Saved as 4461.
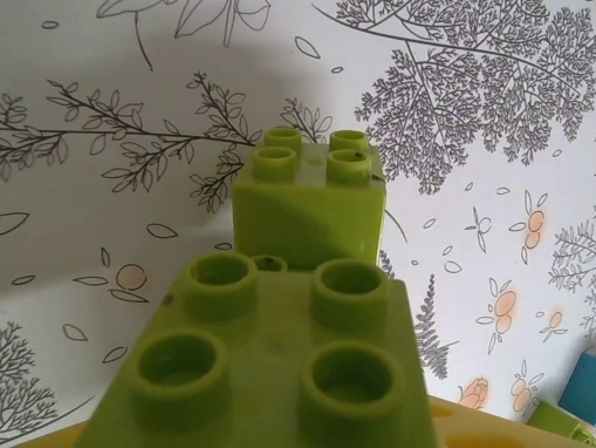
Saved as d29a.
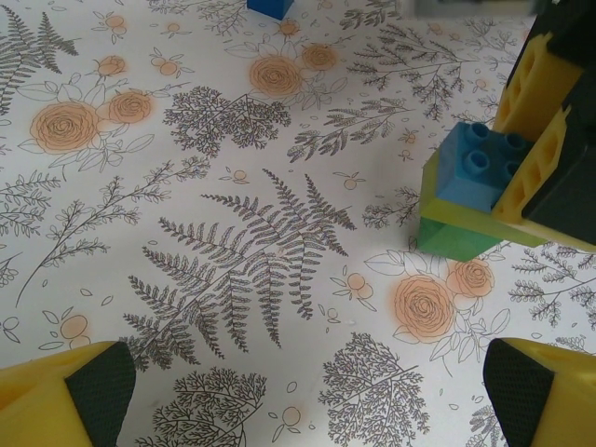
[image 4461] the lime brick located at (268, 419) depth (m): 0.052
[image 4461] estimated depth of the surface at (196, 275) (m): 0.072
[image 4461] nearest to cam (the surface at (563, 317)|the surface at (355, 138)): surface at (355, 138)
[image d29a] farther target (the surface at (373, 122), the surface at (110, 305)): surface at (373, 122)
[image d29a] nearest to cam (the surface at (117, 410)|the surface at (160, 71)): surface at (117, 410)
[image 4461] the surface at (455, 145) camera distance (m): 0.162
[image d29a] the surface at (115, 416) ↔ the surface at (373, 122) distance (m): 0.241
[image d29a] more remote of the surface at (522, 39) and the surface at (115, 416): surface at (522, 39)
